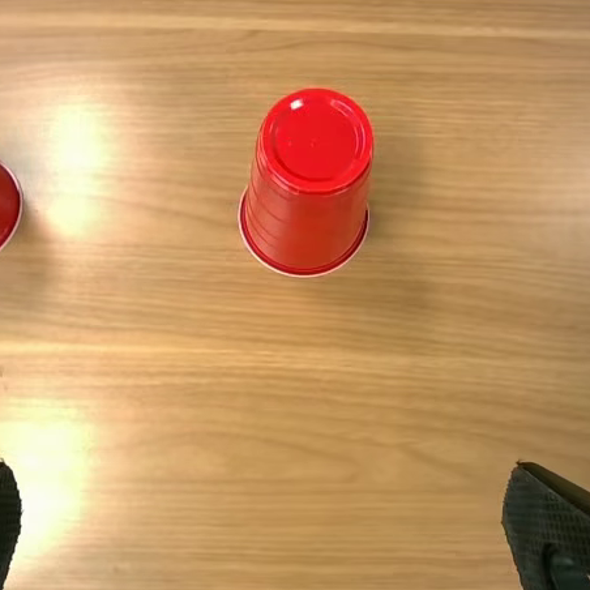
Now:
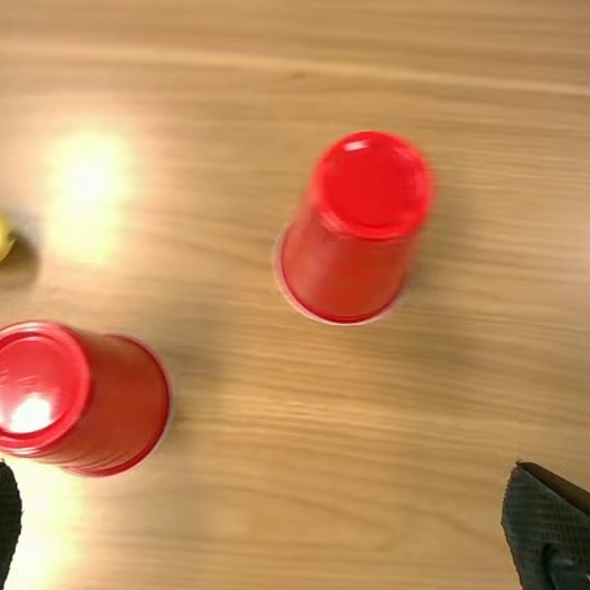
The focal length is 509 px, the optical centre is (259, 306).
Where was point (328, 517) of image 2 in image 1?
[299, 454]
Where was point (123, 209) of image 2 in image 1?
[90, 178]
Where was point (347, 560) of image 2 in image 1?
[319, 491]
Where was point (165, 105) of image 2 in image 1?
[123, 72]
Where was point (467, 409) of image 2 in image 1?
[425, 348]
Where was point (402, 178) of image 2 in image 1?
[344, 132]
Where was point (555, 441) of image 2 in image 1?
[506, 373]
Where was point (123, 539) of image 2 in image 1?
[114, 485]
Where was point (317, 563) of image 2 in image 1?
[291, 495]
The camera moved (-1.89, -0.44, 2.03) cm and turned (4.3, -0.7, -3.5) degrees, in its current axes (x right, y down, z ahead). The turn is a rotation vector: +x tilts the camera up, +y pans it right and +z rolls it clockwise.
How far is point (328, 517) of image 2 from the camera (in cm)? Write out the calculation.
Same point in image 1: (299, 454)
Lens distortion: small
Corrected for the turn = (299, 454) rotated by (-4.3, 0.7, 3.5) degrees = (296, 499)
Parallax in x = 296 - 328 = -32 px
Pixels from centre = 296 - 259 = 37 px
Depth = (focal length * move right - pixels from centre * move ahead) / parallax = (509 * (-1.89) - 37 * 2.03) / (-32) = (-962.01 - 75.11) / (-32) = -1037.12 / (-32) = 32.4 cm
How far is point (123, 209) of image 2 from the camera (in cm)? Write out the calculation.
Same point in image 1: (90, 178)
Lens distortion: small
Corrected for the turn = (90, 178) rotated by (-4.3, 0.7, 3.5) degrees = (106, 209)
Parallax in x = 106 - 123 = -17 px
Pixels from centre = 106 - 259 = -153 px
Depth = (focal length * move right - pixels from centre * move ahead) / parallax = (509 * (-1.89) - (-153) * 2.03) / (-17) = (-962.01 - (-310.59)) / (-17) = -651.42 / (-17) = 38.3 cm
